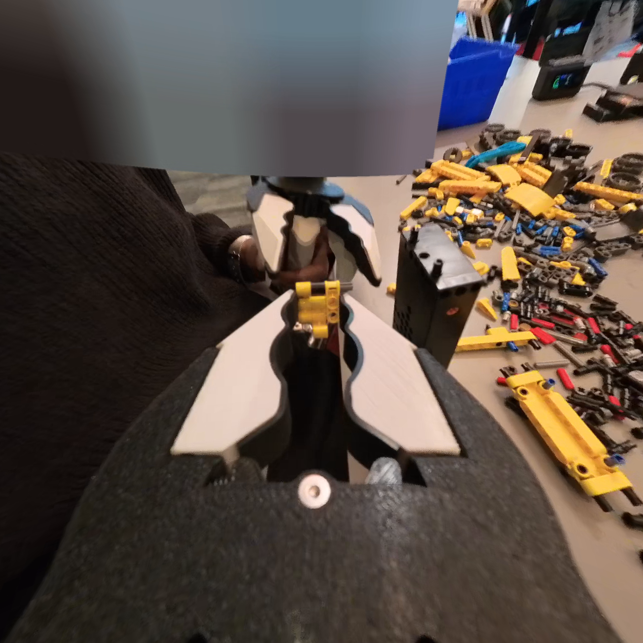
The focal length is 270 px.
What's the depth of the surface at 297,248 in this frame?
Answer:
10.1 in
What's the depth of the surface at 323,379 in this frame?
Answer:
9.4 in
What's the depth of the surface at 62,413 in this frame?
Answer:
5.8 in
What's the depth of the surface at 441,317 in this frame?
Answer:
6.0 in
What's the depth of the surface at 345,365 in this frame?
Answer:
9.3 in
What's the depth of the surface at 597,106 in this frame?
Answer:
18.5 in
